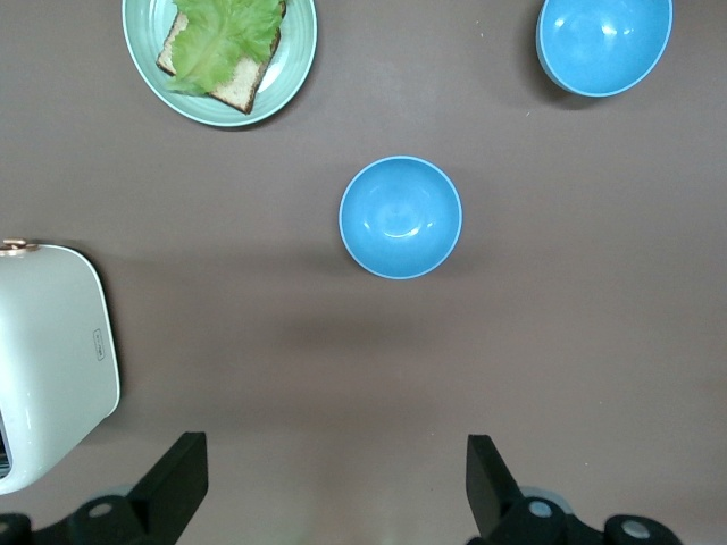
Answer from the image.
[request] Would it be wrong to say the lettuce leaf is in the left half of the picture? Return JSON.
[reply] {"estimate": "no"}
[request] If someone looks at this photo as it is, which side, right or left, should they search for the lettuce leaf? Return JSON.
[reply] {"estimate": "left"}
